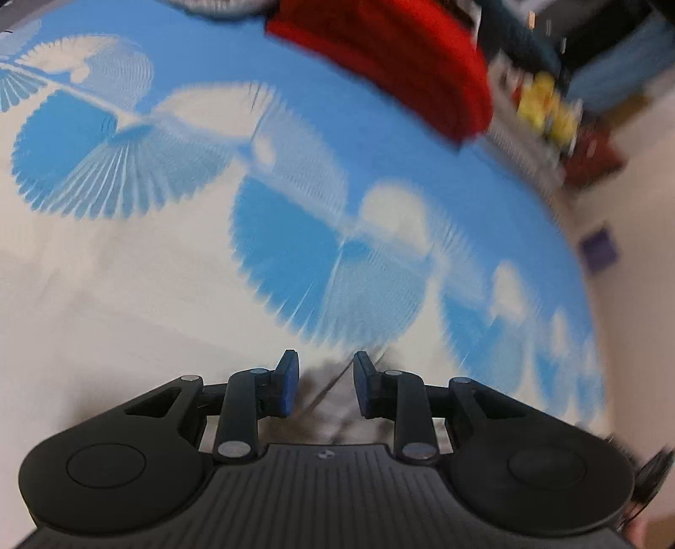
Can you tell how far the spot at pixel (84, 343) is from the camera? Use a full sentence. Along the camera's viewing axis, the spot at pixel (84, 343) is 16.4 centimetres out.
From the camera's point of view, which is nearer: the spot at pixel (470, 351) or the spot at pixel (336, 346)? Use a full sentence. Of the spot at pixel (470, 351) and the spot at pixel (336, 346), the lower depth value goes to the spot at pixel (336, 346).
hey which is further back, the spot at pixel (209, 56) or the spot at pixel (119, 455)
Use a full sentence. Ranking the spot at pixel (209, 56) and the spot at pixel (119, 455) by depth, the farther comes out as the spot at pixel (209, 56).
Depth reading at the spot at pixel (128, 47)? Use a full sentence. The z-distance from the camera to the spot at pixel (128, 47) is 28.2 centimetres.
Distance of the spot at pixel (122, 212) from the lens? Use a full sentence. The distance between the camera and the spot at pixel (122, 212) comes out to 21.5 centimetres.
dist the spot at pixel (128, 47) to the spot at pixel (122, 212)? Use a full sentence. The segment joining the spot at pixel (128, 47) and the spot at pixel (122, 212) has a length of 30.9 centimetres.
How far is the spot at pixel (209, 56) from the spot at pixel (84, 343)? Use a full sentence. Measured in 3D, the distance from the spot at pixel (209, 56) to the spot at pixel (84, 343) is 42.9 centimetres.
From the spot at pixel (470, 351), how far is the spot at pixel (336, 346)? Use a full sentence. The Euclidean distance from the spot at pixel (470, 351) to the spot at pixel (336, 346) measures 22.0 centimetres.
